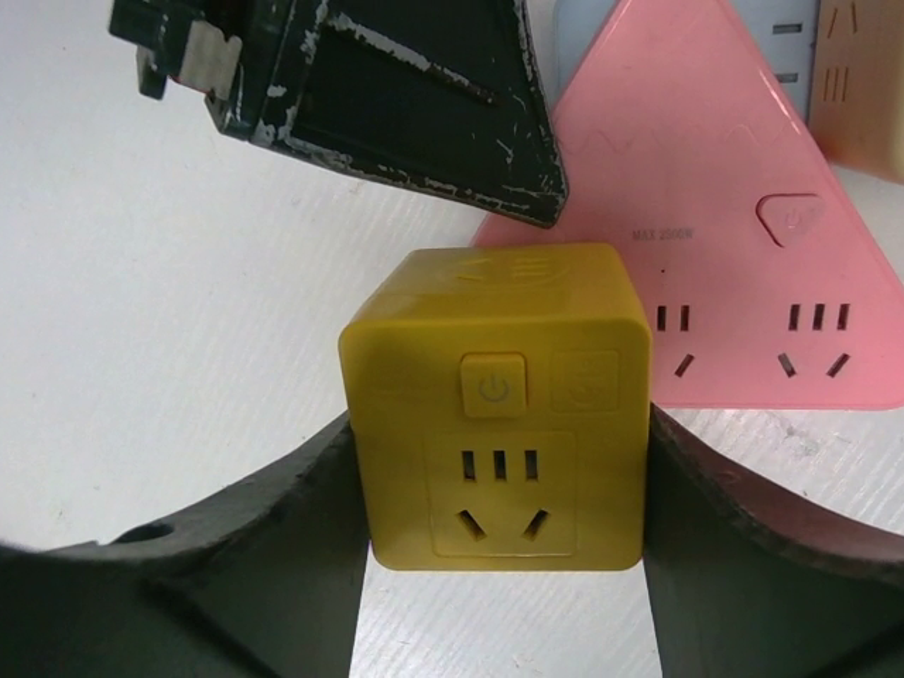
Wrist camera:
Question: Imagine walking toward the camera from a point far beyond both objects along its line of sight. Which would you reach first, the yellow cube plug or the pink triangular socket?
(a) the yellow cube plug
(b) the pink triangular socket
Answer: b

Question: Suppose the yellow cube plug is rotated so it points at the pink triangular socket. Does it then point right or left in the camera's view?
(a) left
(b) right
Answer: b

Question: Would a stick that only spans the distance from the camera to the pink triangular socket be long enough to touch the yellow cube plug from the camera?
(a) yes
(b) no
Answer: a

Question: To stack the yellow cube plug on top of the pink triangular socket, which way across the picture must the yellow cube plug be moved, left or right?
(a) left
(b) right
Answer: b

